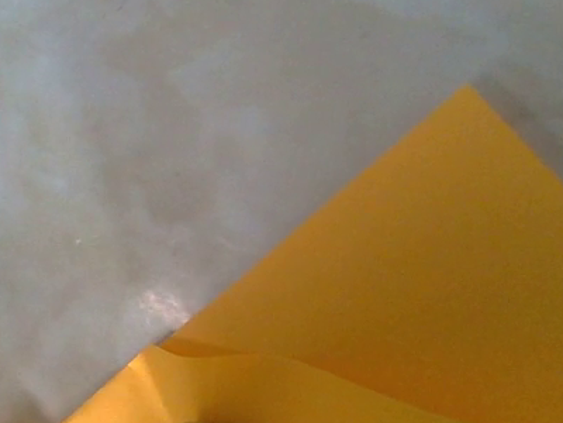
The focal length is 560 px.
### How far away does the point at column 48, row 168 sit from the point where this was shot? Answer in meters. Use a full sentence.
Relative to the camera, the point at column 48, row 168 sits at a depth of 0.095 m.

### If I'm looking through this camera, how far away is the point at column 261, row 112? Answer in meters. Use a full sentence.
The estimated depth of the point at column 261, row 112 from the camera is 0.081 m.

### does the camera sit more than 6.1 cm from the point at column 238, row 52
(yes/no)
Yes

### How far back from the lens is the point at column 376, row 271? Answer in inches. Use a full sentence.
The camera sees the point at column 376, row 271 at a depth of 3.0 in.

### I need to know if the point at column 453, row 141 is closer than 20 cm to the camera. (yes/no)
Yes

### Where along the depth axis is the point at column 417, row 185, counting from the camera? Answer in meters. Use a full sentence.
In this image, the depth of the point at column 417, row 185 is roughly 0.074 m.

